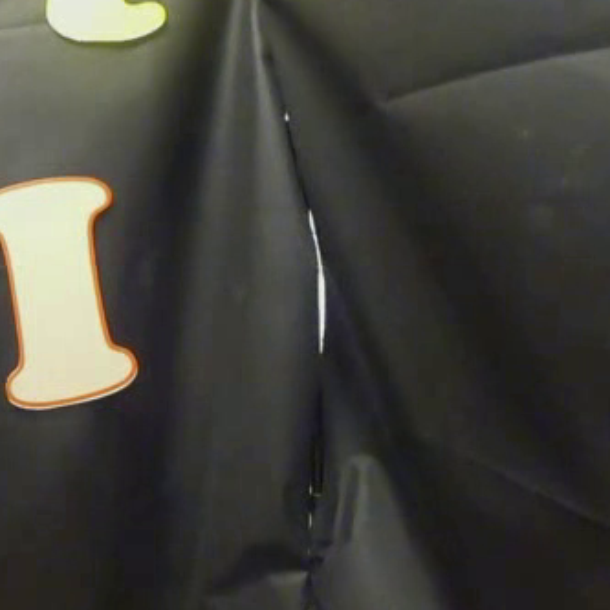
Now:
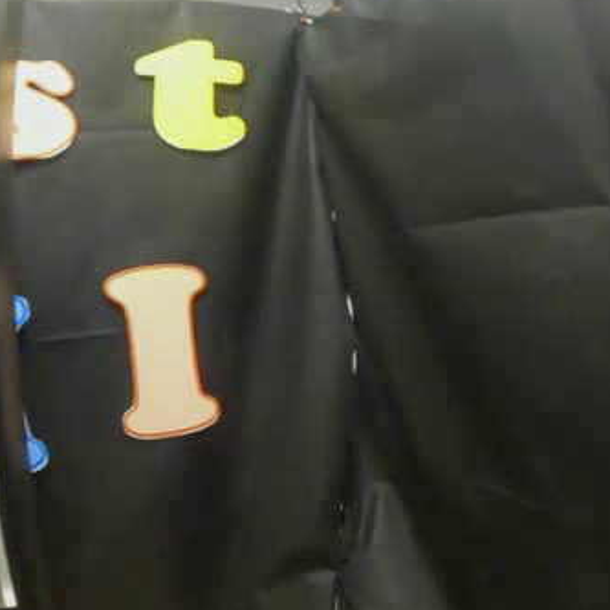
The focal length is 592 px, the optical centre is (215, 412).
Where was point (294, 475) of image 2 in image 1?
[245, 450]
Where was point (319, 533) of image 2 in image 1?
[283, 525]
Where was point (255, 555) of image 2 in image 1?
[202, 553]
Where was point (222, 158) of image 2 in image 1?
[136, 51]
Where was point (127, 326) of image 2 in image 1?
[5, 261]
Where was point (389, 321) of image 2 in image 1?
[362, 235]
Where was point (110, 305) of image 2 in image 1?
out of view
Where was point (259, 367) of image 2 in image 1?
[194, 310]
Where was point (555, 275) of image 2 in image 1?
[604, 143]
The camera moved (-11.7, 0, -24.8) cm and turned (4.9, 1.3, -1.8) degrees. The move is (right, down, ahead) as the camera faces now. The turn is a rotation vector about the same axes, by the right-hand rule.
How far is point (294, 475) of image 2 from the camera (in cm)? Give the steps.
Same point in image 1: (245, 450)
Lens distortion: too large to triangulate
Estimated depth ≈ 101.9 cm
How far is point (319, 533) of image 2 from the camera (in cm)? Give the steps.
Same point in image 1: (283, 525)
Lens distortion: too large to triangulate
Estimated depth ≈ 102.8 cm
